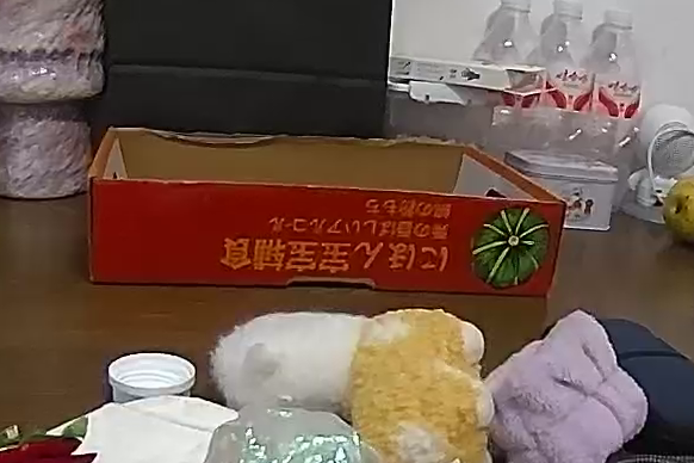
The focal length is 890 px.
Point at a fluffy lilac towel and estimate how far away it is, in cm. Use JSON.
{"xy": [564, 407], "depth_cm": 33.9}
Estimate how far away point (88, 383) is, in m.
0.45
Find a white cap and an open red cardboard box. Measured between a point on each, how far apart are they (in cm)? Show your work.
White cap: at (152, 378), depth ≈ 41.0 cm
Open red cardboard box: at (320, 247), depth ≈ 58.8 cm
Offset in the image plane ≈ 12.2 cm
Depth offset = 58.8 - 41.0 = 17.8 cm
Straight-line distance = √(offset in the image plane² + depth offset²) = √(12.2² + 17.8²) = 21.6 cm
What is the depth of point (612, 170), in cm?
83.1
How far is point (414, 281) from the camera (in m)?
0.60
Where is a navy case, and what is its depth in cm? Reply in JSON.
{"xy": [692, 390], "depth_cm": 40.8}
